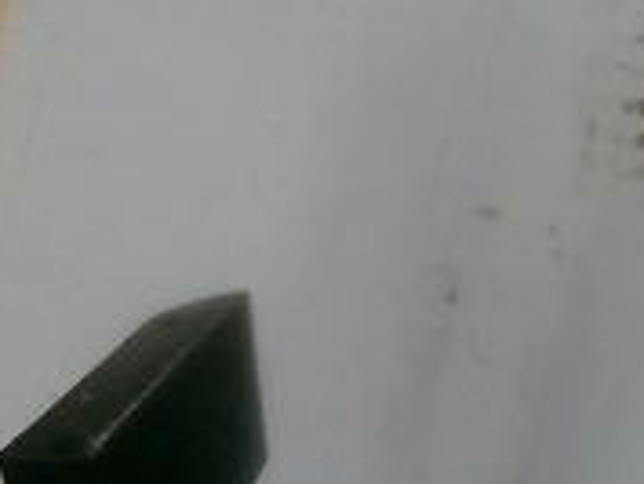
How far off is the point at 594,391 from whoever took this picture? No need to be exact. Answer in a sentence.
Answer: The point at 594,391 appears at a camera distance of 25 cm.
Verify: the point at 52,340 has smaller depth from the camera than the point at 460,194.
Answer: no
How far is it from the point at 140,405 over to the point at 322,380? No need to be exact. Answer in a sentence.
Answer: The straight-line distance between the point at 140,405 and the point at 322,380 is 21 cm.
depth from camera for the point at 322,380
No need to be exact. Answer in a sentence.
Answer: Along the camera's viewing axis, the point at 322,380 is 29 cm out.
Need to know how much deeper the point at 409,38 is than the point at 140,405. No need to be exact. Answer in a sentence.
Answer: The point at 409,38 sits deeper in the scene than the point at 140,405, by 22 cm.
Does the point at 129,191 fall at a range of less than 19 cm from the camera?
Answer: no
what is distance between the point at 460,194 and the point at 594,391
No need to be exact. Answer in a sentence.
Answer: The actual distance between the point at 460,194 and the point at 594,391 is close to 8 cm.
